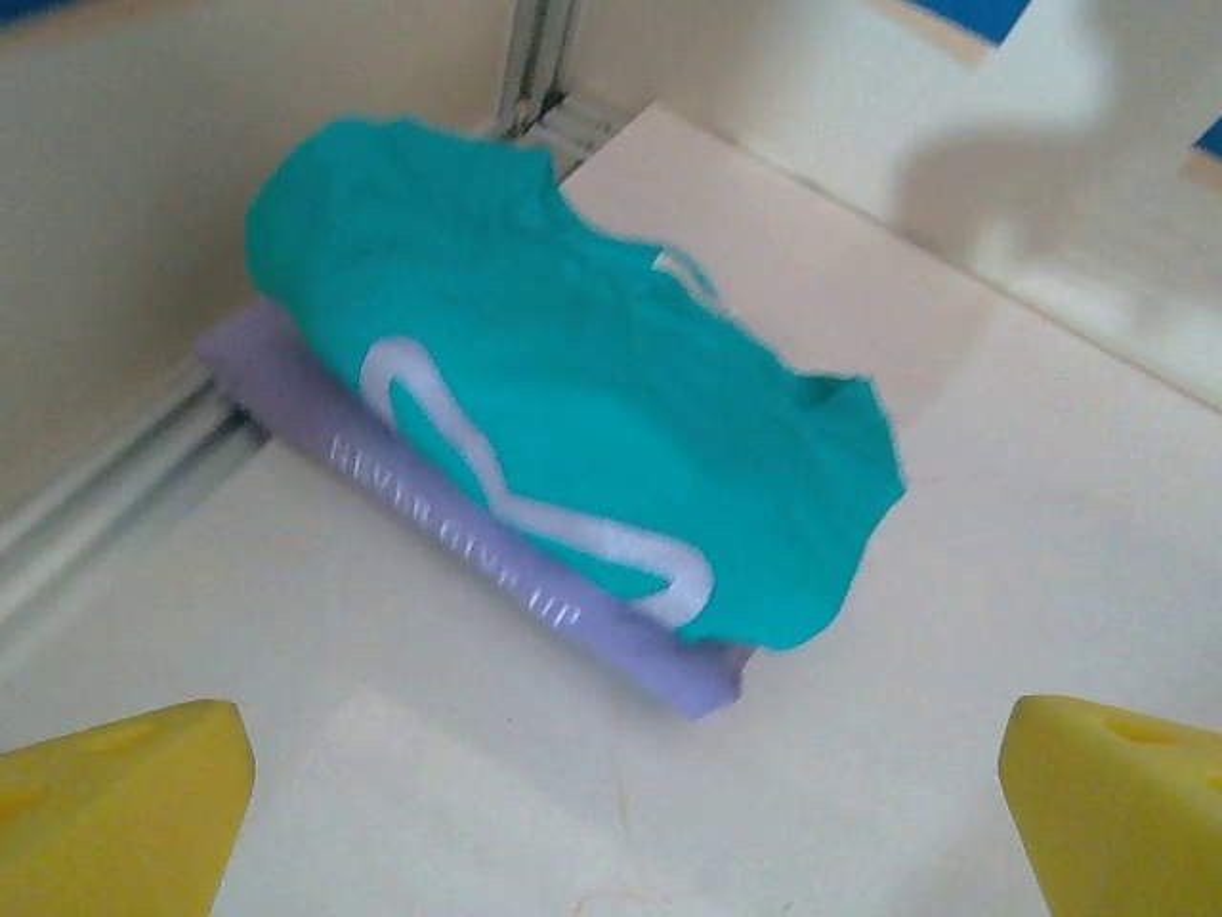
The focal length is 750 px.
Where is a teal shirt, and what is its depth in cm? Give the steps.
Location: (625, 405)
Edges: (288, 160), (855, 566)
Apparent size = sqrt((855 - 288)^2 + (566 - 160)^2) = 697 px
Real size: about 23.2 cm
Depth = focal length * real size / apparent size = 750 * 23.2 / 697 = 25.0 cm
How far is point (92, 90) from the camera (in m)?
0.241
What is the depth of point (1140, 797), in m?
0.071
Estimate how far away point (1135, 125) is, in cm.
42.8
